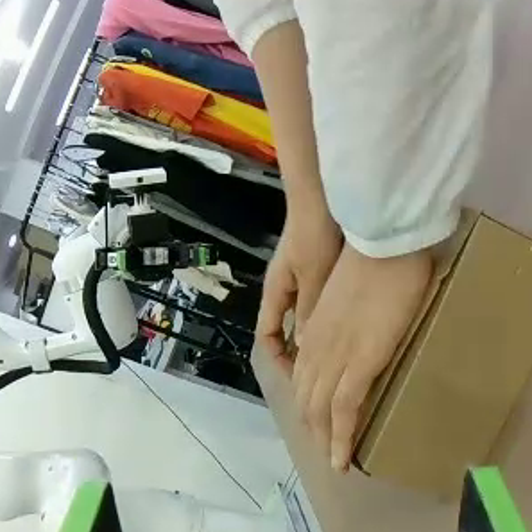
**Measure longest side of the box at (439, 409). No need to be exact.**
Probably 18 cm.

